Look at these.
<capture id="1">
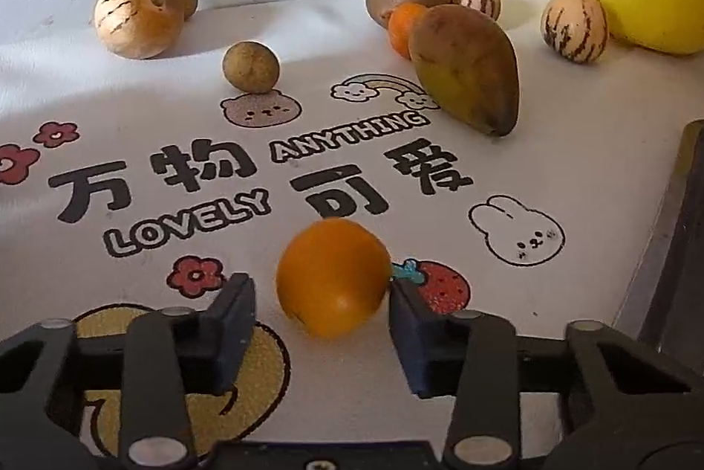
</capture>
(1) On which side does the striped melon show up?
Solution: left
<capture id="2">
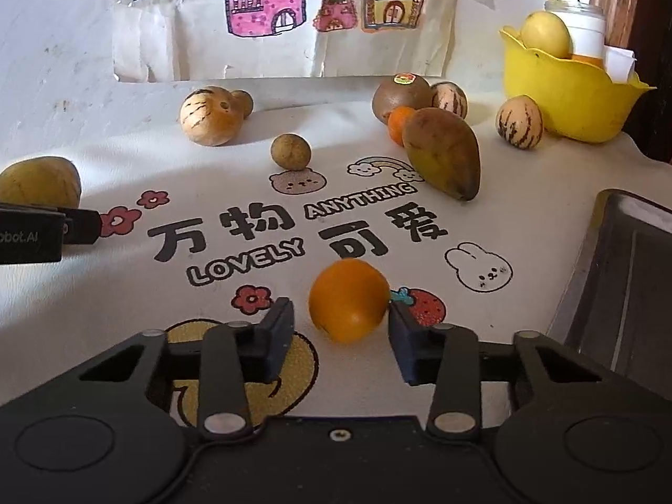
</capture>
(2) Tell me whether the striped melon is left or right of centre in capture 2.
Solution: left
